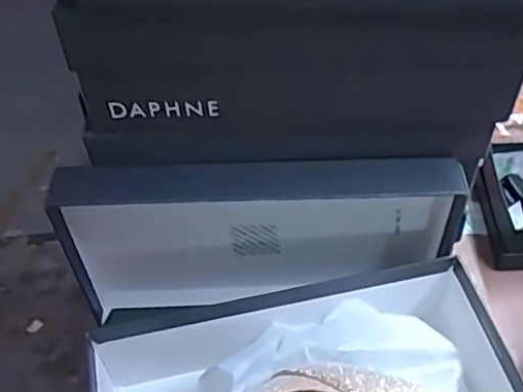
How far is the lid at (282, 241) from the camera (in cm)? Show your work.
Edge pixels: (47, 210), (467, 197)
Physical span: about 34.9 cm
Span in pixels = sqrt((467 - 47)^2 + (210 - 197)^2) = 420 px
Focal length: about 630 px
Distance from the camera = focal length * physical span / span in pixels = 630 * 34.9 / 420 = 52.4 cm
